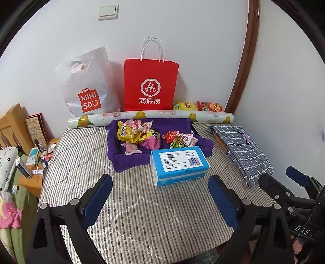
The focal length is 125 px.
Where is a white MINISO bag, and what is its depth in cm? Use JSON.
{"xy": [87, 85], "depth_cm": 39.1}
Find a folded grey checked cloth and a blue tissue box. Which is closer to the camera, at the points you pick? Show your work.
Folded grey checked cloth: pixel (242, 150), depth: about 46.3 cm
Blue tissue box: pixel (178, 164), depth: about 32.6 cm
Compare the depths: 32.6 < 46.3
Answer: blue tissue box
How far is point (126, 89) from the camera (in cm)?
48.1
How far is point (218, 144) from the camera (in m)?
0.513
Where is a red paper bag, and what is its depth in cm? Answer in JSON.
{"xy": [150, 85], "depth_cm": 49.1}
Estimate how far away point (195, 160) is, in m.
0.342
